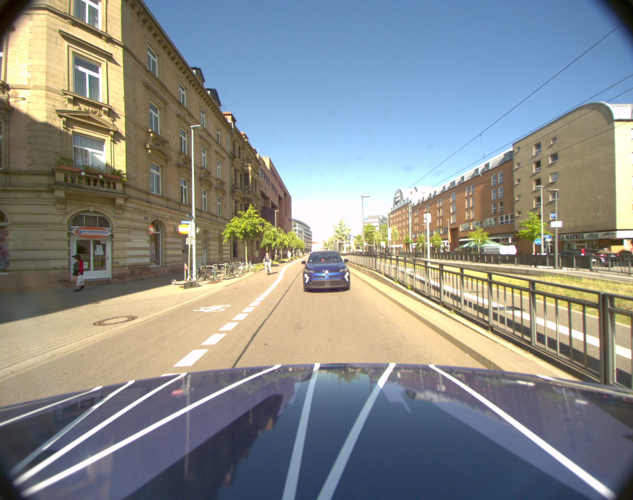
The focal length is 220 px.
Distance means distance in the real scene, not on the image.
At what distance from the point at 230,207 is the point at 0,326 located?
21217 mm

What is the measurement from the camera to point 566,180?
3015 centimetres

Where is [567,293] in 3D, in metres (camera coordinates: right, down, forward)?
(8.52, 1.39, 7.57)

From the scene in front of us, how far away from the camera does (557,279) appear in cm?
1046

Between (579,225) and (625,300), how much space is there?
109 feet

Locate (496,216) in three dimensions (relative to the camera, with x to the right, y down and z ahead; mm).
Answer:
(34831, -6981, 43374)

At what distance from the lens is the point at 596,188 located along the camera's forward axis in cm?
2682

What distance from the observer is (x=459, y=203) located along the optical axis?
5444 centimetres

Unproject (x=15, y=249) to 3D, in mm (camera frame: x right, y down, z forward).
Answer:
(-13278, -133, 9761)

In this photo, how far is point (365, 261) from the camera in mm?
13267

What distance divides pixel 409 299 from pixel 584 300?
555 cm

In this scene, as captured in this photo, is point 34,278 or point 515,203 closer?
point 34,278

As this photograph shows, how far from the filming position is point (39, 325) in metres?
5.74

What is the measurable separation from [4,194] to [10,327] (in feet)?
27.5

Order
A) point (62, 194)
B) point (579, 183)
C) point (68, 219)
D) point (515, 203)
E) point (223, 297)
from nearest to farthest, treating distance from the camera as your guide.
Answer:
point (223, 297)
point (62, 194)
point (68, 219)
point (579, 183)
point (515, 203)

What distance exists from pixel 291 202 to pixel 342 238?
176 ft

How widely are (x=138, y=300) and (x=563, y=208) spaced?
154 ft

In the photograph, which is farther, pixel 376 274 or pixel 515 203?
pixel 515 203

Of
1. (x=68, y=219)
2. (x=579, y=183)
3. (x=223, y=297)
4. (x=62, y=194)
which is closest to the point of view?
(x=223, y=297)

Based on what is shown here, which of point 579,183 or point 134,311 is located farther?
point 579,183

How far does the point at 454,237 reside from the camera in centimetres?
5856

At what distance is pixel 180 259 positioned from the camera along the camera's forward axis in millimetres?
16382

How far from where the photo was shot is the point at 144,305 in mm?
7654
